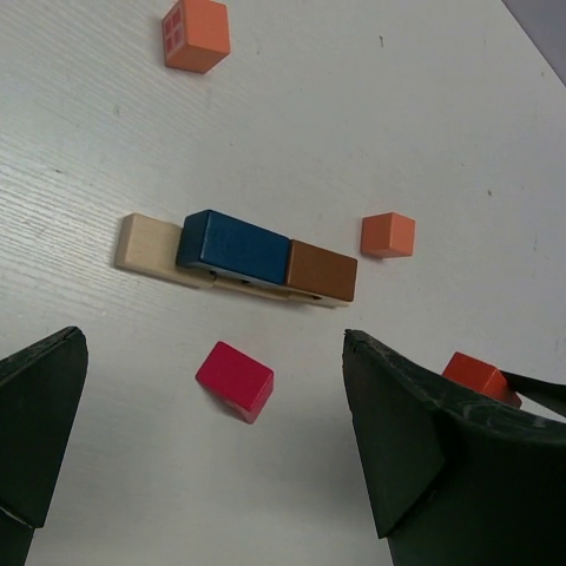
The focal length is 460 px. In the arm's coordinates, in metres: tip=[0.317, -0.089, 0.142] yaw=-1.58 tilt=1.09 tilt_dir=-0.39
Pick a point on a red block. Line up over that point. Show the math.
Red block: at (236, 377)
Where the gripper would land: (84, 332)
Error right in the image ≈ 0.090 m
Error up in the image ≈ -0.029 m
Image right, in the arm's axes = (cos(yaw), sin(yaw)) = (cos(-1.58), sin(-1.58)) = (-0.009, -1.000)
Image up, in the arm's axes = (-sin(yaw), cos(yaw)) = (1.000, -0.009)
Move = error right · image right + error up · image up = 0.090 · (-0.009, -1.000) + (-0.029) · (1.000, -0.009) = (-0.030, -0.090) m
Goal = tip + move = (0.317, -0.089) + (-0.030, -0.090) = (0.287, -0.179) m
Distance to move = √((-0.030)² + (-0.090)²) = 0.095 m
Lined up before moving (within 0.02 m)? 0.095 ≥ 0.02, so no
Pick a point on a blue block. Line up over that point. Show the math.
Blue block: at (229, 247)
Where the gripper would land: (84, 332)
Error right in the image ≈ 0.064 m
Error up in the image ≈ 0.047 m
Image right, in the arm's axes = (cos(yaw), sin(yaw)) = (cos(-1.58), sin(-1.58)) = (-0.009, -1.000)
Image up, in the arm's axes = (-sin(yaw), cos(yaw)) = (1.000, -0.009)
Move = error right · image right + error up · image up = 0.064 · (-0.009, -1.000) + 0.047 · (1.000, -0.009) = (0.046, -0.064) m
Goal = tip + move = (0.317, -0.089) + (0.046, -0.064) = (0.363, -0.153) m
Distance to move = √(0.046² + (-0.064)²) = 0.079 m
Lined up before moving (within 0.02 m)? 0.079 ≥ 0.02, so no
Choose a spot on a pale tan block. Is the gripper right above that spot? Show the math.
Pale tan block: at (147, 244)
Where the gripper would land: (84, 332)
Error right in the image ≈ 0.029 m
Error up in the image ≈ 0.049 m
Image right, in the arm's axes = (cos(yaw), sin(yaw)) = (cos(-1.58), sin(-1.58)) = (-0.009, -1.000)
Image up, in the arm's axes = (-sin(yaw), cos(yaw)) = (1.000, -0.009)
Move = error right · image right + error up · image up = 0.029 · (-0.009, -1.000) + 0.049 · (1.000, -0.009) = (0.049, -0.029) m
Goal = tip + move = (0.317, -0.089) + (0.049, -0.029) = (0.366, -0.118) m
Distance to move = √(0.049² + (-0.029)²) = 0.057 m
Lined up (within 0.02 m)? 0.057 ≥ 0.02, so no
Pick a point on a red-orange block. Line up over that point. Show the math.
Red-orange block: at (195, 28)
Where the gripper would land: (84, 332)
Error right in the image ≈ 0.045 m
Error up in the image ≈ 0.173 m
Image right, in the arm's axes = (cos(yaw), sin(yaw)) = (cos(-1.58), sin(-1.58)) = (-0.009, -1.000)
Image up, in the arm's axes = (-sin(yaw), cos(yaw)) = (1.000, -0.009)
Move = error right · image right + error up · image up = 0.045 · (-0.009, -1.000) + 0.173 · (1.000, -0.009) = (0.173, -0.047) m
Goal = tip + move = (0.317, -0.089) + (0.173, -0.047) = (0.490, -0.136) m
Distance to move = √(0.173² + (-0.047)²) = 0.179 m
Lined up before moving (within 0.02 m)? 0.179 ≥ 0.02, so no
